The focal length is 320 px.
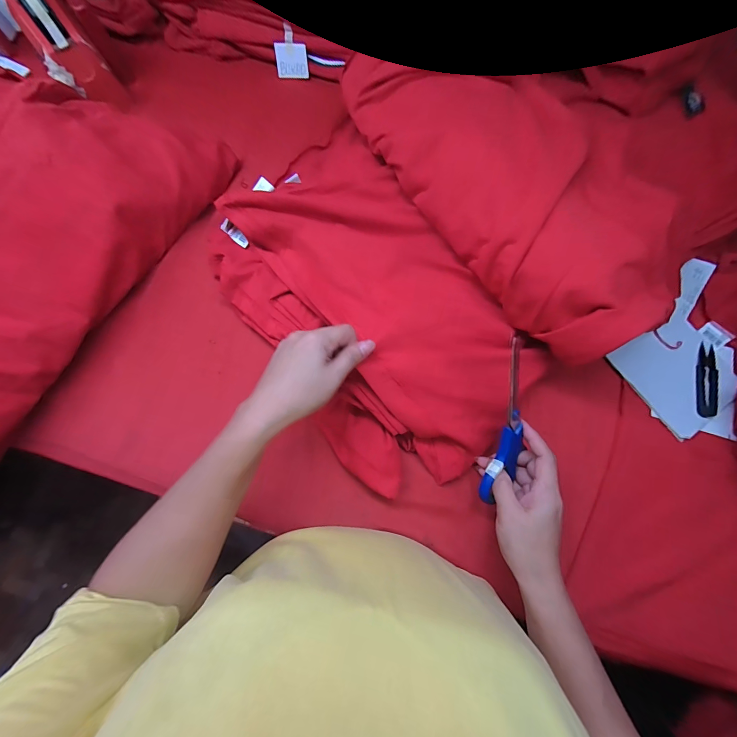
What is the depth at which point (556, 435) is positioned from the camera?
0.40m

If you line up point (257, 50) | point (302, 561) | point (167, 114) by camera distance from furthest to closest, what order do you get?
1. point (257, 50)
2. point (167, 114)
3. point (302, 561)

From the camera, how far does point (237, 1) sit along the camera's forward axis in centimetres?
48.3

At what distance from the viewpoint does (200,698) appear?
15.0 centimetres

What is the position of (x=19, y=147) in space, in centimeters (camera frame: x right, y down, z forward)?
(-38.5, -24.4, 35.4)

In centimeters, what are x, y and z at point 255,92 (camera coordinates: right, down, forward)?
(-18.6, -45.6, 53.0)

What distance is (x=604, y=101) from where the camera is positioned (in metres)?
0.46

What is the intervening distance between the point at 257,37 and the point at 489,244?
53.2cm

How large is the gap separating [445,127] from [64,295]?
18.74 inches

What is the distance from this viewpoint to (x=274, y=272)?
0.41 meters

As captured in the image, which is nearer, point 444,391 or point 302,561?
point 302,561

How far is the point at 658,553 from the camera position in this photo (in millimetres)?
358

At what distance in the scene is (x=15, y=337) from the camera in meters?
0.35

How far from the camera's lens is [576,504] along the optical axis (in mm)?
377

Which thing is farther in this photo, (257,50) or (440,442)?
(257,50)

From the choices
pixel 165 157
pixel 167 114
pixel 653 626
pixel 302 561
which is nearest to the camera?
pixel 302 561

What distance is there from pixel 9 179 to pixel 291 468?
45.9 centimetres

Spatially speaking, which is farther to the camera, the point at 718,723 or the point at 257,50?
the point at 257,50

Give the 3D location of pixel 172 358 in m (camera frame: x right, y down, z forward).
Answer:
(-0.258, -0.013, 0.423)

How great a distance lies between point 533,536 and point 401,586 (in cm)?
13.4

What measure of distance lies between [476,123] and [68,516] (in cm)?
161.0

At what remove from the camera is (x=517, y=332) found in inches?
14.93

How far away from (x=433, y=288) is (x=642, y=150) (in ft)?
1.31
